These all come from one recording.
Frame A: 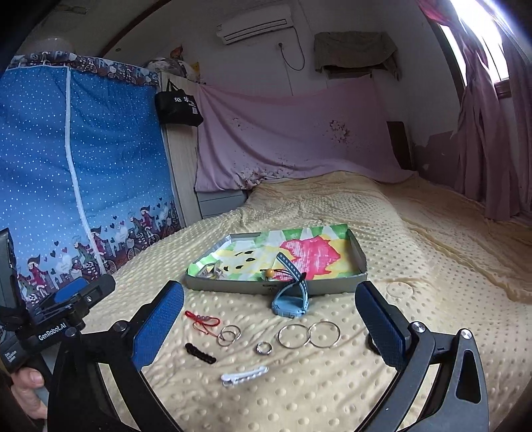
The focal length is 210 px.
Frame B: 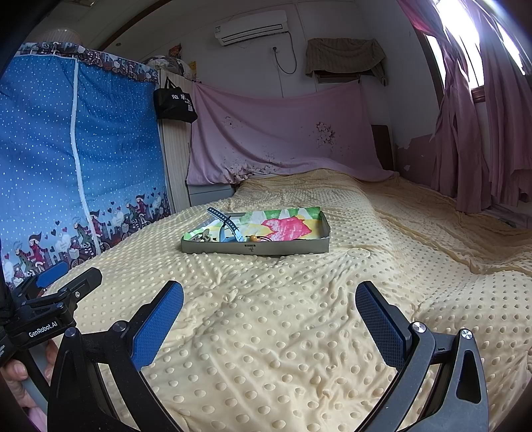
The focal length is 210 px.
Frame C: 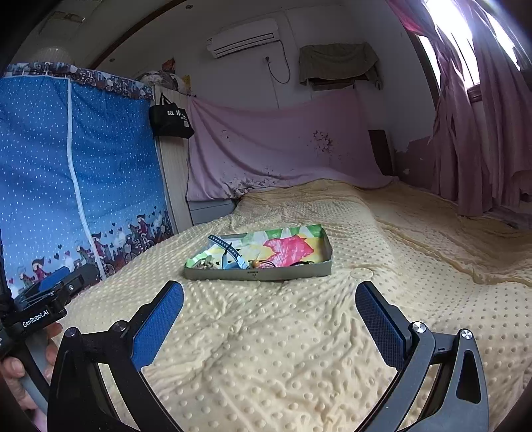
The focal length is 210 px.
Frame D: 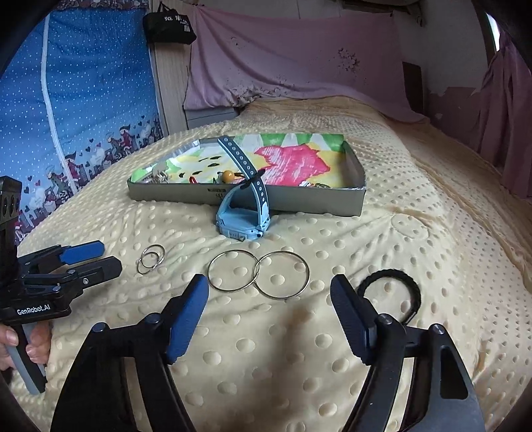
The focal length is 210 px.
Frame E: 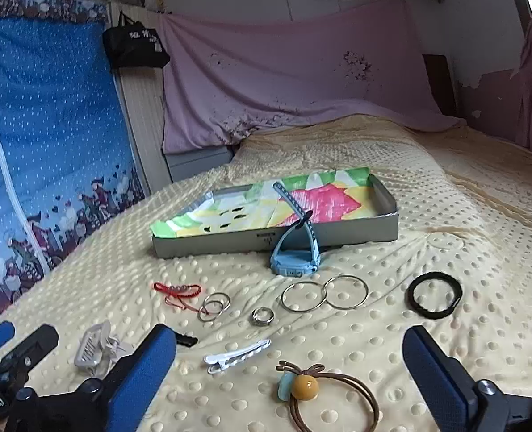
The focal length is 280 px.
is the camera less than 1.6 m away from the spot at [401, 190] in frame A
Yes.
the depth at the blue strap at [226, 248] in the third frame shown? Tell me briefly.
Maybe 0.439 m.
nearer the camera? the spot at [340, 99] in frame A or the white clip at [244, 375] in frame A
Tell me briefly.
The white clip at [244, 375] in frame A is closer to the camera.
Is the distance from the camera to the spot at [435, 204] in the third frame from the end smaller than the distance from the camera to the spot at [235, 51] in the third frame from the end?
Yes.
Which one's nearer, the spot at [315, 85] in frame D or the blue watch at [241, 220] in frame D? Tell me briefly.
The blue watch at [241, 220] in frame D, by the look of it.
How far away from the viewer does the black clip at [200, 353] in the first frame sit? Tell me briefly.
It's roughly 0.233 m from the lens.
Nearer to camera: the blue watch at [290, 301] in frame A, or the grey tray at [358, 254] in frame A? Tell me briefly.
That's the blue watch.
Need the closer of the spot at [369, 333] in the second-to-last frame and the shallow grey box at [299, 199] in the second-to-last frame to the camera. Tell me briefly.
Should be the spot at [369, 333] in the second-to-last frame.
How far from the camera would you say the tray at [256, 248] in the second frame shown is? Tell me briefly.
The depth is 0.428 m.
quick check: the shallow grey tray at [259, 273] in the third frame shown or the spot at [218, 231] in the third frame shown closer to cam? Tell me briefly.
the shallow grey tray at [259, 273] in the third frame shown
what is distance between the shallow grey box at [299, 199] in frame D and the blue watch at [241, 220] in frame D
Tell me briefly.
About 0.065 m apart.
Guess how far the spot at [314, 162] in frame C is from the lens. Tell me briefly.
I'd say 1.762 m.
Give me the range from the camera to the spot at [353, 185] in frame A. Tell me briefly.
I'd say 1.144 m.
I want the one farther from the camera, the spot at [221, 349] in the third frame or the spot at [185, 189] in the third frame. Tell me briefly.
The spot at [185, 189] in the third frame is further.
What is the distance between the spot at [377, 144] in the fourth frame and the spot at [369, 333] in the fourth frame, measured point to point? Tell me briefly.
Straight line: 0.525 m.
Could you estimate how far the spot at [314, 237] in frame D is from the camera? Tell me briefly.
Maybe 0.187 m.
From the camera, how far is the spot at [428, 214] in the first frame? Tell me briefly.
Roughly 0.692 m.
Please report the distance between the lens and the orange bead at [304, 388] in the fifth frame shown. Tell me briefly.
Around 0.144 m.
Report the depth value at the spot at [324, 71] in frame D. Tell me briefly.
1.189 m or so.
